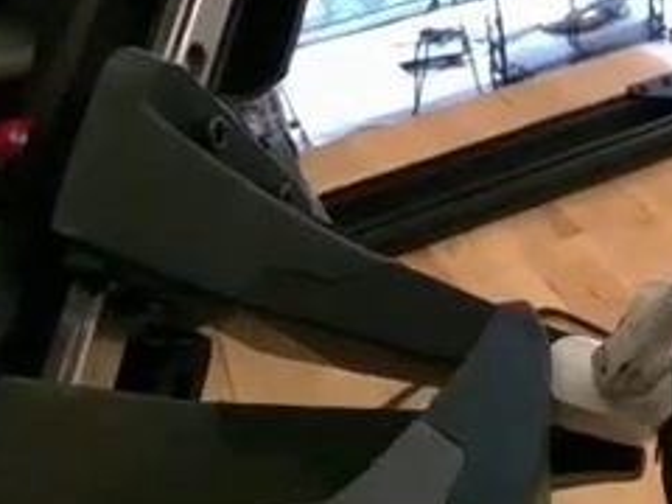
How far is the spot at (189, 329) from where the picture was taken (inches)? ~6.1 in
When you look at this photo, can you tell me which of the two, the spot at (497, 337) or the spot at (513, 54), is positioned farther away from the camera that took it? the spot at (513, 54)
How much is the distance from the spot at (513, 54) to the spot at (614, 119) (inches)? ~98.3 in
Please give distance of the spot at (497, 337) from the spot at (205, 116). Report lengths in inches. ~2.5 in
Between the spot at (205, 116) and the spot at (614, 119), what's closest to the camera? the spot at (205, 116)
What distance separates the spot at (513, 65) from the camera (inches)? ~115.9 in
I'd like the distance from the camera to the spot at (645, 323). Report lengths in inches. ~3.4 in
Could you tell me how far apart the spot at (513, 65) and the spot at (645, 323) really are (inches)? ~117.2 in
